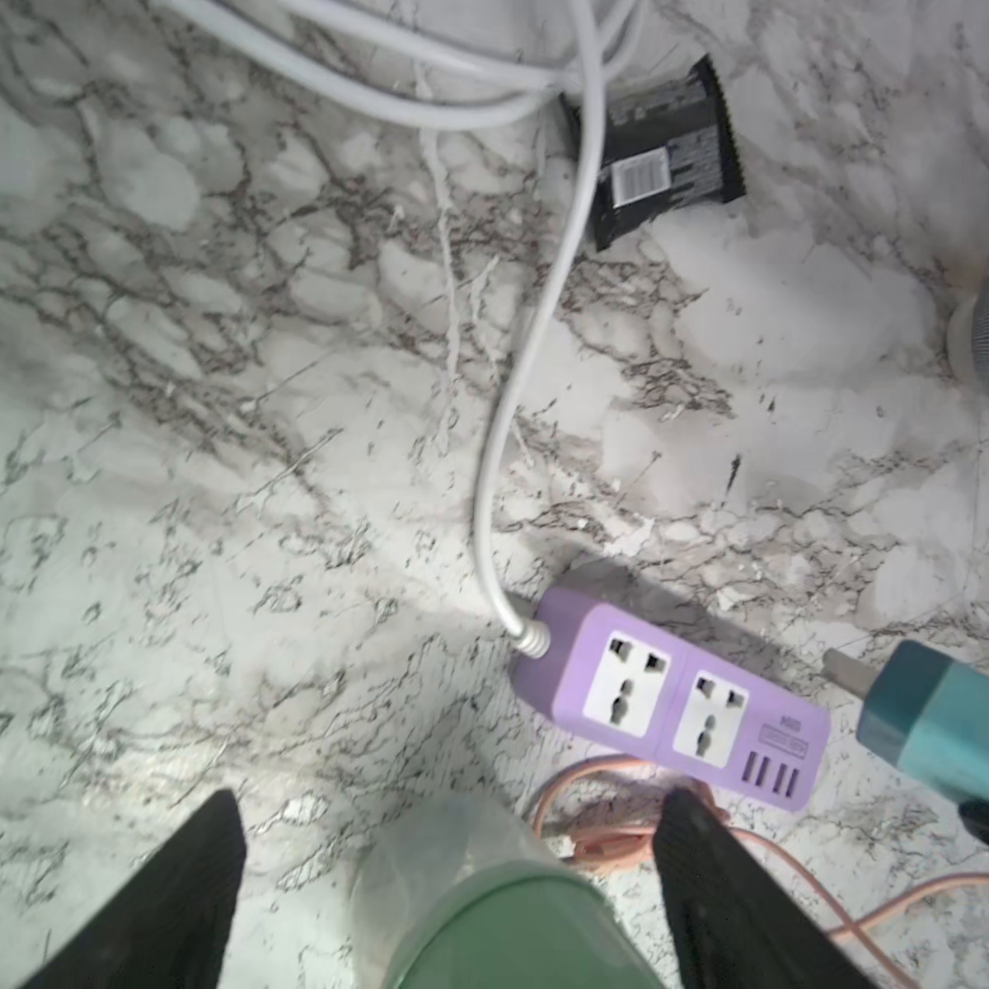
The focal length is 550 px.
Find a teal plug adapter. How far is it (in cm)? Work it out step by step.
Location: (968, 736)
Opposite edges: (925, 784), (980, 673)
Apparent size = √((980 - 925)² + (784 - 673)²) = 124 px
Real size ≈ 3.1 cm
Distance = focal length × real size / apparent size = 550 × 3.1 / 124 = 13.8 cm
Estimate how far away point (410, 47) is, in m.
0.190
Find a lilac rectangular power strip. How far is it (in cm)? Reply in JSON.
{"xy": [765, 739], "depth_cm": 24.8}
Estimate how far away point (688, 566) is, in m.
0.261
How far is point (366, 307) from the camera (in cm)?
19.7
